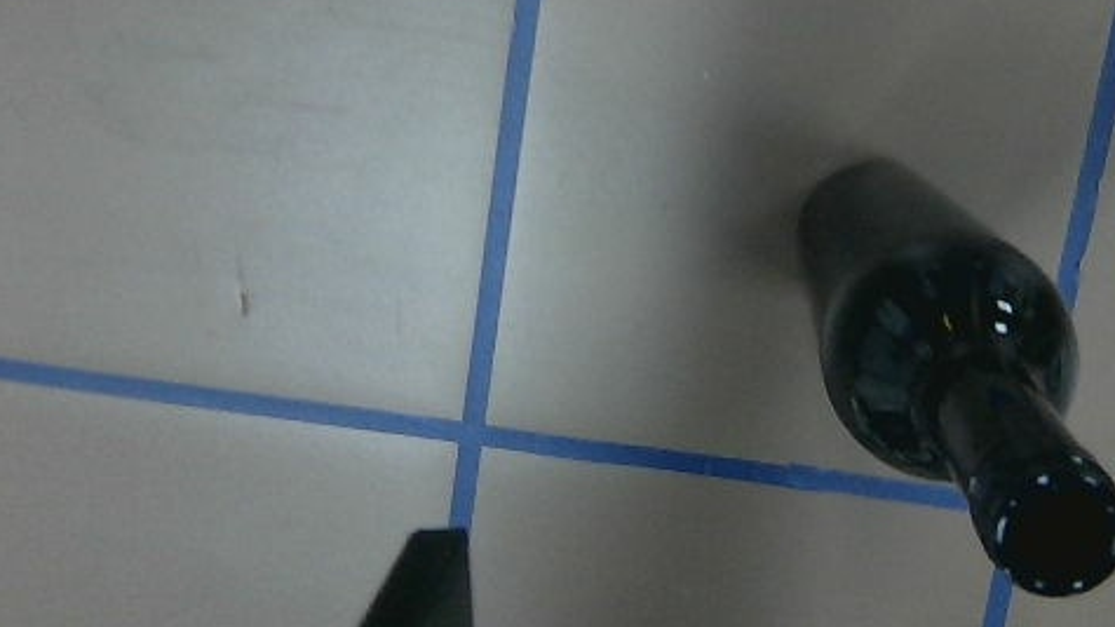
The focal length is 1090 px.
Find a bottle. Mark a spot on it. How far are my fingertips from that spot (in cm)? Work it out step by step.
Where the fingertips would meet: at (794, 550), depth ≈ 16.0 cm
Bottle: at (947, 334), depth ≈ 28.8 cm
Ahead = object depth − fingertip depth = 28.8 − 16.0 = 12.8 cm
Right of the fingertips ≈ 5.0 cm
Down from the fingertips ≈ -1.1 cm
Distance = √(ahead² + right² + down²) = √(12.8² + 5.0² + (-1.1)²) = 13.8 cm
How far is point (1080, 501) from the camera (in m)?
0.21
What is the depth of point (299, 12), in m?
0.44
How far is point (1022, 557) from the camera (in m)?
0.21
